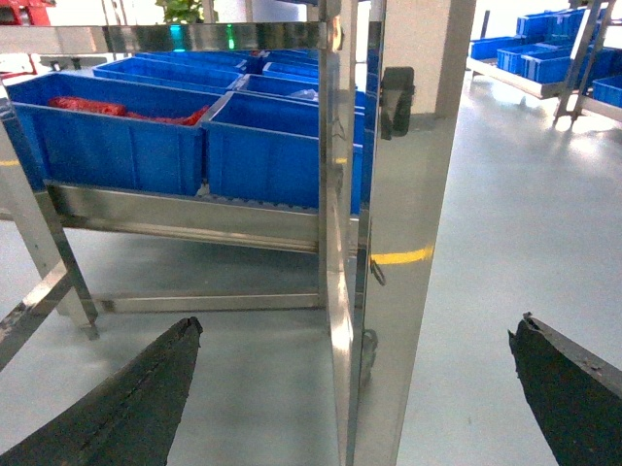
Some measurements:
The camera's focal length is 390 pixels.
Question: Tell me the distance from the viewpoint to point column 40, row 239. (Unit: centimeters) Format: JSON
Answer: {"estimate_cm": 76.3}

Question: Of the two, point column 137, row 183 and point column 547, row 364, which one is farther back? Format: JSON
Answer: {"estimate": "point column 137, row 183"}

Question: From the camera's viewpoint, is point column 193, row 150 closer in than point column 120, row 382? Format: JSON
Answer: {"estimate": false}

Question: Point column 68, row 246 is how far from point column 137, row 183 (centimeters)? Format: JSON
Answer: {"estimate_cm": 19.6}

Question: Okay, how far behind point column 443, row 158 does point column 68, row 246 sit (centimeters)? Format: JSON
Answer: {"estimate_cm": 62.4}

